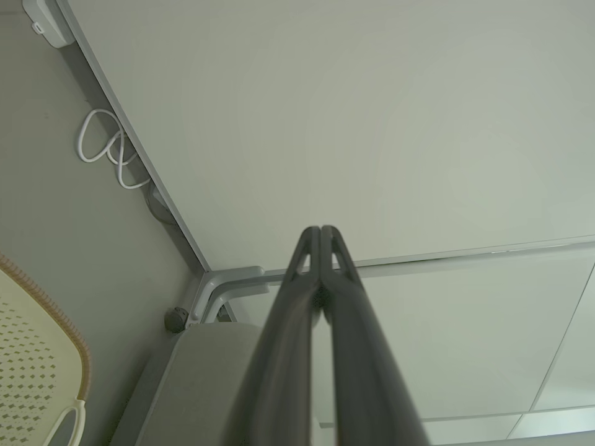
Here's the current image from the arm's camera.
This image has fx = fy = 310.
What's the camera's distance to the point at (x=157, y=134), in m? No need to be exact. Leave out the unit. 0.70
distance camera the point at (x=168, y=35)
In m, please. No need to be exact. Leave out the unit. 0.58
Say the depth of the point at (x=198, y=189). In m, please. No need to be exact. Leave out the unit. 0.77
